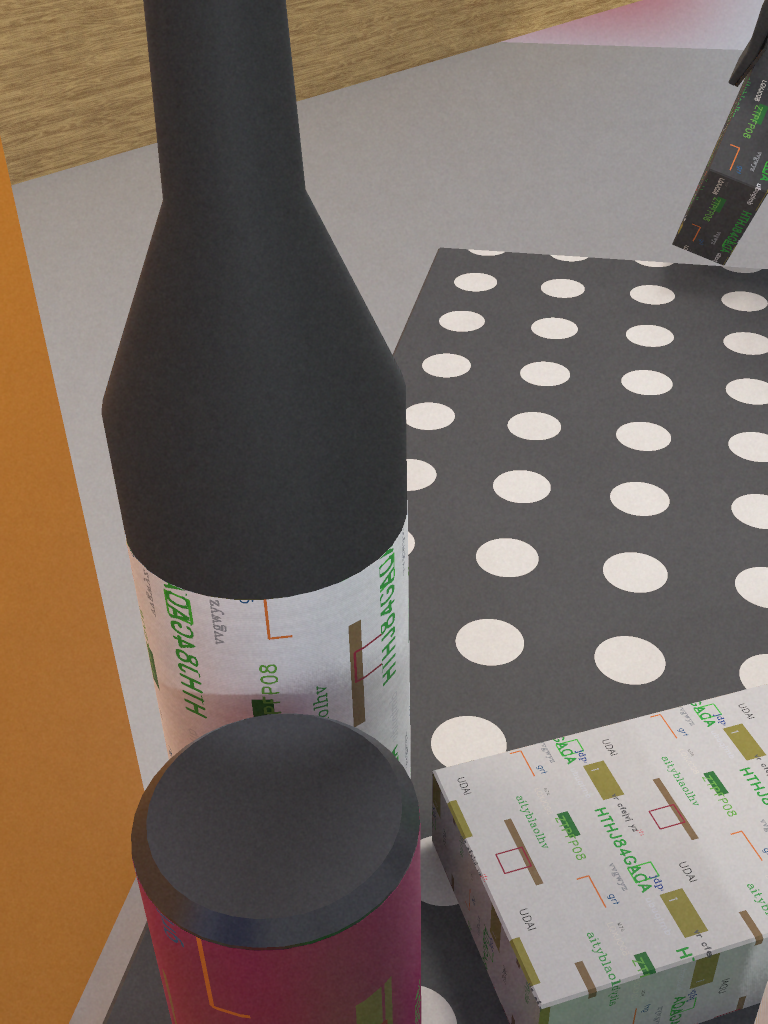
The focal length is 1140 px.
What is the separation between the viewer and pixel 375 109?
3546 mm

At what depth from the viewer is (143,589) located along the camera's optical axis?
11.68 inches

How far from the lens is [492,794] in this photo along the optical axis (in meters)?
0.37

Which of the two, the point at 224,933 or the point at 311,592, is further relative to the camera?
the point at 311,592

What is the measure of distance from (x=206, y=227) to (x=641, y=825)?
0.750ft

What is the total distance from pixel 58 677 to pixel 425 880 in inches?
28.57

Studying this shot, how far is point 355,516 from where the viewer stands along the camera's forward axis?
27.5 centimetres

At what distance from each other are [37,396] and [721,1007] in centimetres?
76.0

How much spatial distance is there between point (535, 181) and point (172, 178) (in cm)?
292.0

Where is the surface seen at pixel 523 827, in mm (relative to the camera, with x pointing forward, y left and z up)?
(359, -44, -99)

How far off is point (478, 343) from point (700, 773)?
0.38m

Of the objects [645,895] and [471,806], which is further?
[471,806]

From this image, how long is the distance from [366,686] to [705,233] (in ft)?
1.73

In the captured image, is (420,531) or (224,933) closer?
(224,933)

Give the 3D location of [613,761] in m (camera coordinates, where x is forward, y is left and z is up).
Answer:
(0.380, -0.076, -0.083)

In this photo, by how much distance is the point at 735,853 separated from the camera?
34.9 centimetres

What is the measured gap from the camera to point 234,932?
0.777ft

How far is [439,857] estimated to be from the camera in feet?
1.29

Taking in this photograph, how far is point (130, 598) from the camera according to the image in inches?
66.20

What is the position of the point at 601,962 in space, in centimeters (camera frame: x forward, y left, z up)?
(32.1, -6.1, -12.6)

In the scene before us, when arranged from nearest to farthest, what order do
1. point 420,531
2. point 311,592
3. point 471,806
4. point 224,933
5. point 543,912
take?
point 224,933 → point 311,592 → point 543,912 → point 471,806 → point 420,531

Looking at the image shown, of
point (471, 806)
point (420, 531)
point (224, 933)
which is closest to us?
point (224, 933)

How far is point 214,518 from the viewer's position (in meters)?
0.26
